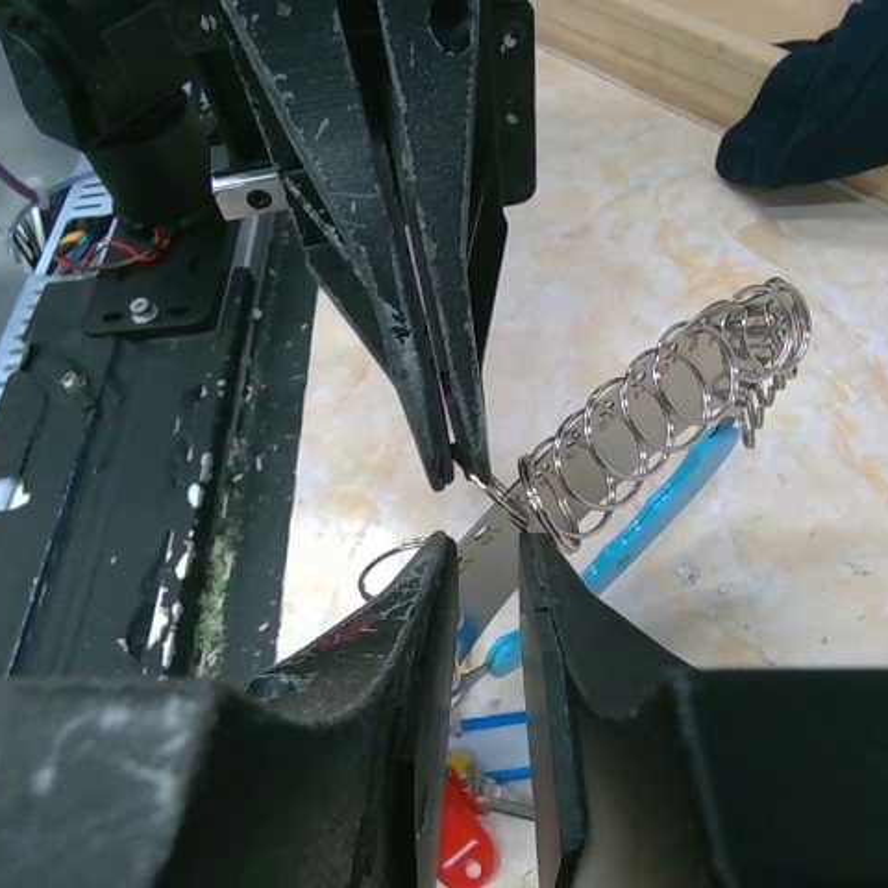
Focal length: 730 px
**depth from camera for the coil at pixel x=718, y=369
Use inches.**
6.0 inches

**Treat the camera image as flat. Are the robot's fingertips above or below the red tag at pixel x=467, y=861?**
Above

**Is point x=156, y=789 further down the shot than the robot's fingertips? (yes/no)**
Yes

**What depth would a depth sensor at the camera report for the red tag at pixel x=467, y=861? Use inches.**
9.2 inches

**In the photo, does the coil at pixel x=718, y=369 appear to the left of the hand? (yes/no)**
No

